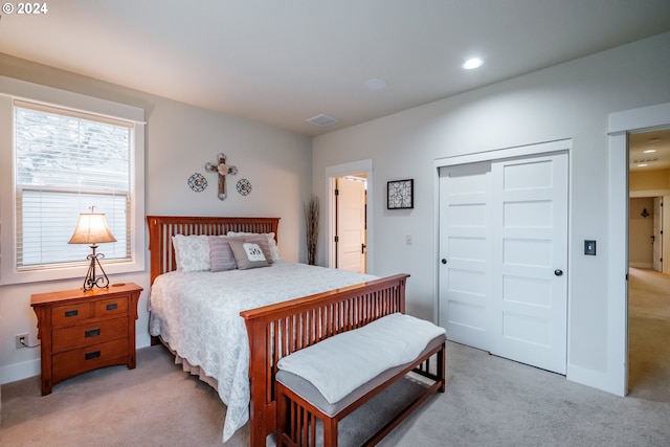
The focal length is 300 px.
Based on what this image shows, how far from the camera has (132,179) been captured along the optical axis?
3088mm

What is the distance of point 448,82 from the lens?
2.88 metres

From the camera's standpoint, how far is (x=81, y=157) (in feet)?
9.25

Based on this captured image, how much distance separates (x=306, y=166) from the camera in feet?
15.7

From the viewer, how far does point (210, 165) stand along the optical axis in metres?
3.64

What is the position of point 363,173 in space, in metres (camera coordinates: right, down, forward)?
(0.40, -0.70, 4.15)

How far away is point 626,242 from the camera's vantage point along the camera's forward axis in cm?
227

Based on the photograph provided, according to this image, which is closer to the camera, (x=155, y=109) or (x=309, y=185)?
(x=155, y=109)

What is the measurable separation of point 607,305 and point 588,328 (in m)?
0.24

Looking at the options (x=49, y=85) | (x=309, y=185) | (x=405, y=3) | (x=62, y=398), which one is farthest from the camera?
(x=309, y=185)

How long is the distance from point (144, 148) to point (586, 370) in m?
4.61

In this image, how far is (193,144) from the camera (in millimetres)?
3514

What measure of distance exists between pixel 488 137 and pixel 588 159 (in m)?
0.84

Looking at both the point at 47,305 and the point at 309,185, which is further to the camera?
the point at 309,185

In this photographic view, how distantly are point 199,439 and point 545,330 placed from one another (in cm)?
288

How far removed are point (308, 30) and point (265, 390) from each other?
7.78 feet

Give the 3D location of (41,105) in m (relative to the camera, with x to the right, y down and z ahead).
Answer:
(-2.57, -1.04, 2.59)

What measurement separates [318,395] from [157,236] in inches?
102

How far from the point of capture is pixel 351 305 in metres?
2.25

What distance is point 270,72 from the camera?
107 inches

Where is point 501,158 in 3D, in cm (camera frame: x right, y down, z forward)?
(164, -64, 290)

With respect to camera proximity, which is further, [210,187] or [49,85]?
[210,187]

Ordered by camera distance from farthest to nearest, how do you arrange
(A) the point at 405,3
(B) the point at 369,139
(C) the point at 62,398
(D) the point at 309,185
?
1. (D) the point at 309,185
2. (B) the point at 369,139
3. (C) the point at 62,398
4. (A) the point at 405,3
